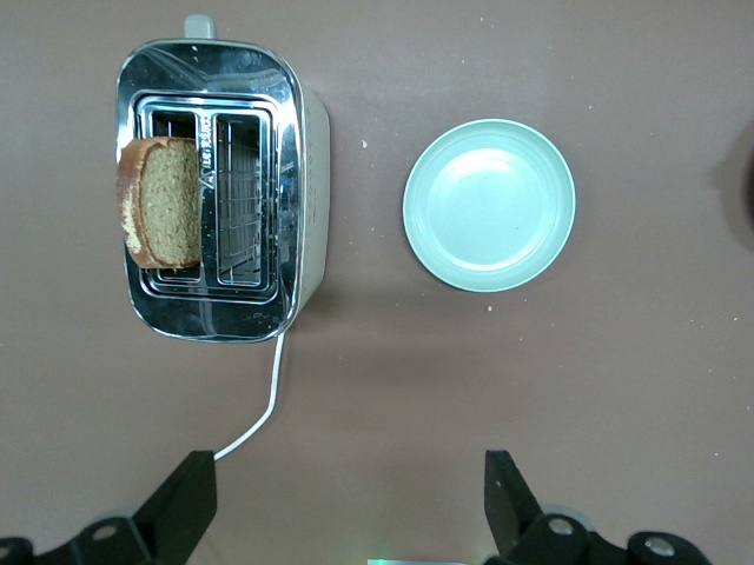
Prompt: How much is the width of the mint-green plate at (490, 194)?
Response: about 7.8 inches

